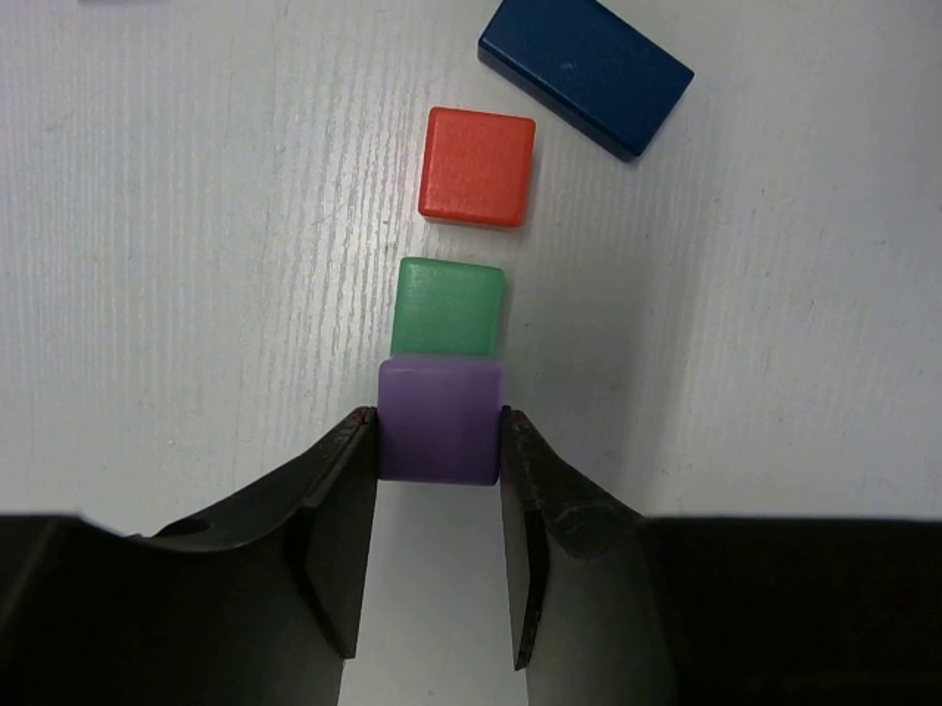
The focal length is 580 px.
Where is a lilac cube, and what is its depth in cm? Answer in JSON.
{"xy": [439, 400], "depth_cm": 14.0}
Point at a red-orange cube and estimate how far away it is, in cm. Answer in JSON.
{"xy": [479, 153], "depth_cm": 16.0}
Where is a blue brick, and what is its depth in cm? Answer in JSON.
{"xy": [567, 52], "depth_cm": 17.0}
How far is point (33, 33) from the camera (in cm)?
18.3
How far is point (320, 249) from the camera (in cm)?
19.3
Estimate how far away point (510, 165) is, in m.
0.161
